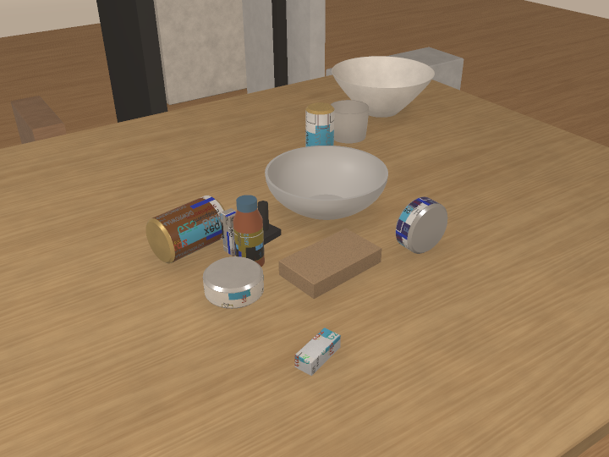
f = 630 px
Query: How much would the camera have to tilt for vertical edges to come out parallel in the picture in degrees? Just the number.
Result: 32
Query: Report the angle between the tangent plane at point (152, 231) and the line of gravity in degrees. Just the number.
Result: 0
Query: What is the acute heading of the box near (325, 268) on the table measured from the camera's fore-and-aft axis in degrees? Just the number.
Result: 49
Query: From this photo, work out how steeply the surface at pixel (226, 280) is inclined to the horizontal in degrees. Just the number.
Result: 0
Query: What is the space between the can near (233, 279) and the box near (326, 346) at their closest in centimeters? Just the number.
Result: 12.1
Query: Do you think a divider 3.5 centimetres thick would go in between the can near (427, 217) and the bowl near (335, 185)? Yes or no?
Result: Yes
